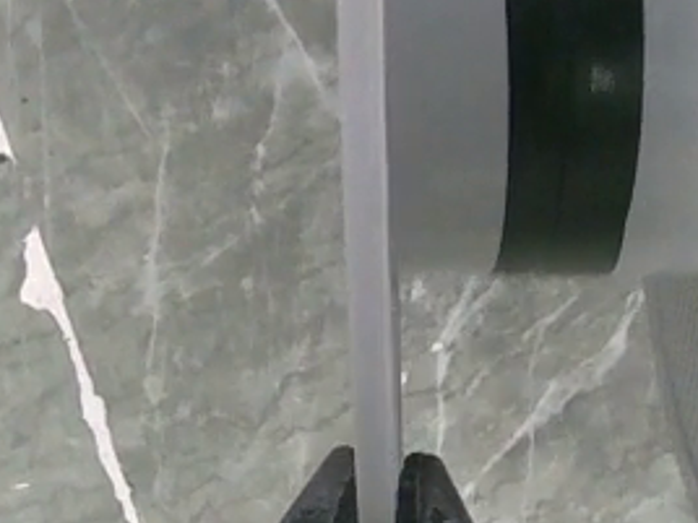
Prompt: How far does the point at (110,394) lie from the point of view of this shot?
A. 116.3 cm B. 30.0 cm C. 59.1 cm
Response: B

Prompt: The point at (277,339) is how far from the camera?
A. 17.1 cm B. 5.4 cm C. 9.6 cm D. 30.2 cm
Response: D

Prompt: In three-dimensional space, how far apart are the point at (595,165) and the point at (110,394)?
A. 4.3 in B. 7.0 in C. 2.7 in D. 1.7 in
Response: B

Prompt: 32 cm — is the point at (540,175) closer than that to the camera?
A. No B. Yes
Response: B

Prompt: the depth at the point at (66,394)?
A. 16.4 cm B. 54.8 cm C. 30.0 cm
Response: C

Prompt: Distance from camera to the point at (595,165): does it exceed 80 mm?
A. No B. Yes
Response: B

